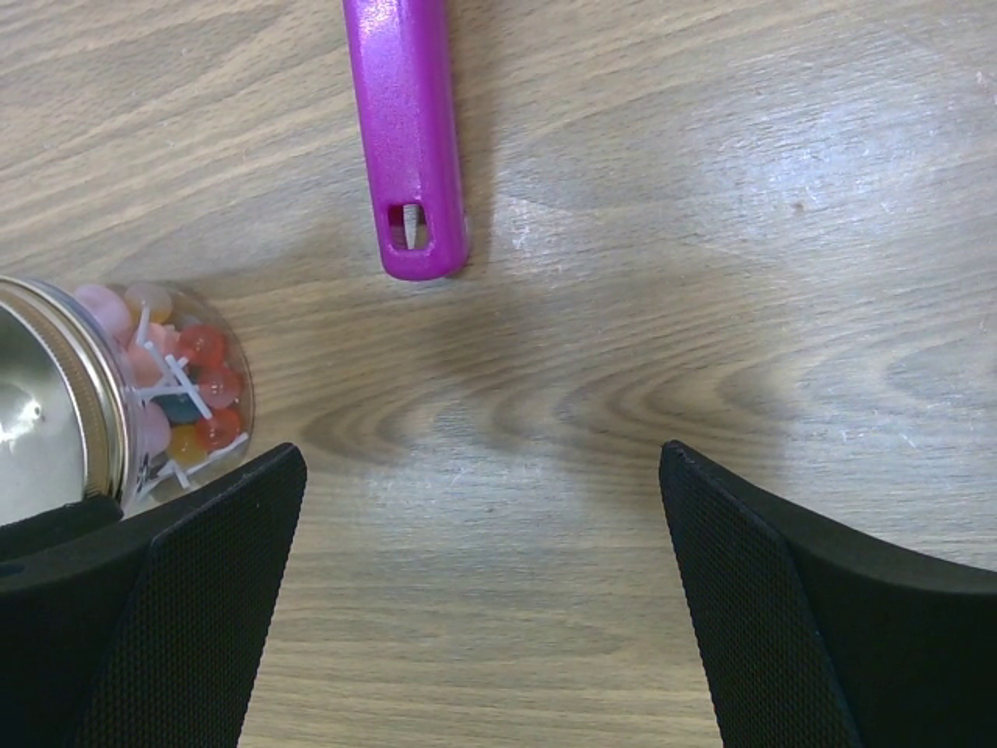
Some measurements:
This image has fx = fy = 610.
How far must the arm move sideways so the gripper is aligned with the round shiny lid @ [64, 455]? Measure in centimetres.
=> About 10.7 centimetres left.
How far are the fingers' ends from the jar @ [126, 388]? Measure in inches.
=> Around 4.1 inches, I'd say.
